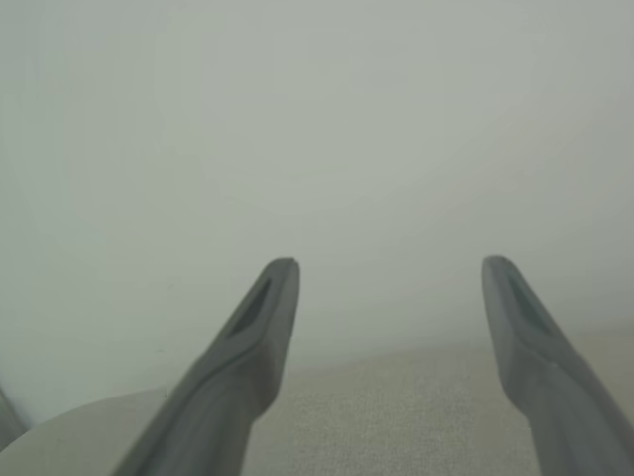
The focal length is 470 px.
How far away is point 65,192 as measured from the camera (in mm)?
651

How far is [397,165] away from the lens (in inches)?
21.90

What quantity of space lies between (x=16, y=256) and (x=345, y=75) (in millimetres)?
510

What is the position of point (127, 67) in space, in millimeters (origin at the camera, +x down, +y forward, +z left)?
(-197, 582, 217)

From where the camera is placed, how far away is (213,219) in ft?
2.058

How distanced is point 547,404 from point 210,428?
0.165 feet

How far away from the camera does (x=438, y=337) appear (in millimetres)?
622

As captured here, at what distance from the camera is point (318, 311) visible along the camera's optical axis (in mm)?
645

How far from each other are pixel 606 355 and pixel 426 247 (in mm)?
267

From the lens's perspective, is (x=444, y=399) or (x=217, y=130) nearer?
(x=444, y=399)

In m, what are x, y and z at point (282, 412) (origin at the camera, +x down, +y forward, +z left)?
(0.147, 0.401, 0.028)

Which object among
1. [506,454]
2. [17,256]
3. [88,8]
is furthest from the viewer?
[17,256]

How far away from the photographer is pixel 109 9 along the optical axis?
56.4 centimetres

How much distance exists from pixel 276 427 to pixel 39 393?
569 mm

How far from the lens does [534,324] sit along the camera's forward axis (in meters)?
0.078

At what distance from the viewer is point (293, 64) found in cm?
54.3

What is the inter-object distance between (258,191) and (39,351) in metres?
0.431

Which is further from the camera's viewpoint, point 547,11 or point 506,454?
point 547,11

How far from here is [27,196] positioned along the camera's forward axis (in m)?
0.665

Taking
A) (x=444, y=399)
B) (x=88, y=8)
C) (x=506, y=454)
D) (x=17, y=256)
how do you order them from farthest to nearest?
(x=17, y=256)
(x=88, y=8)
(x=444, y=399)
(x=506, y=454)

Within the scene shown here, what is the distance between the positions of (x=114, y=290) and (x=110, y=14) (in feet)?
1.150

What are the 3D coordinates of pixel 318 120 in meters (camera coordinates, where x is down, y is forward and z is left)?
(-0.138, 0.558, -0.002)
